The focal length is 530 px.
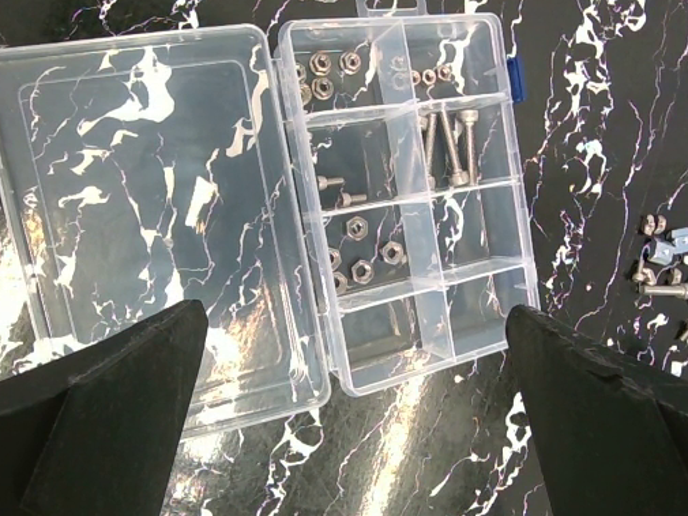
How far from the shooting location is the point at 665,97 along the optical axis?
407 millimetres

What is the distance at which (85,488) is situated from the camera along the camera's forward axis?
8.8cm

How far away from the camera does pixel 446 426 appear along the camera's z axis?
0.352m

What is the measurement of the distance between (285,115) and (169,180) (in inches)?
2.86

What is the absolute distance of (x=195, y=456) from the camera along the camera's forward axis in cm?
29.6

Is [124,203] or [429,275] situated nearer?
[124,203]

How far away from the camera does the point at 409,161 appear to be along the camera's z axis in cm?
30.4

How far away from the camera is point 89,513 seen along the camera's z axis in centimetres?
8.9

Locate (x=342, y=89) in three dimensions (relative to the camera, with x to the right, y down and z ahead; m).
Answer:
(-0.001, -0.101, 0.315)

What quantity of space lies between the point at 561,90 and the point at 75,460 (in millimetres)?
380

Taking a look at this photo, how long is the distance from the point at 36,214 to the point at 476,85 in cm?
26.5

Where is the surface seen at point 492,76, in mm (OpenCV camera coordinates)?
(90, -110, 317)

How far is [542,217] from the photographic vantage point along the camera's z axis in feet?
1.218

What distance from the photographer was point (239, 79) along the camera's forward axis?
0.291m

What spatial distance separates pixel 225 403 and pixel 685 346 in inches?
14.70

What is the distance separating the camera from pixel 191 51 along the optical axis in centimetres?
28.2

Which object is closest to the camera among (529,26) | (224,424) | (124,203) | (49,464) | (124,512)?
(49,464)

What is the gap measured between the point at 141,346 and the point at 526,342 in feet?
0.302

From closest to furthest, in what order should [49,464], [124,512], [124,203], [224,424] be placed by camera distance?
[49,464], [124,512], [124,203], [224,424]

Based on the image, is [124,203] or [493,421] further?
[493,421]

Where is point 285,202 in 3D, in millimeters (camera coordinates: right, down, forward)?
(-33, -32, 306)

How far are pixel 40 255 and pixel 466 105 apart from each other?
25.1cm

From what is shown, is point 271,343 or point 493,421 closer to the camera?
point 271,343
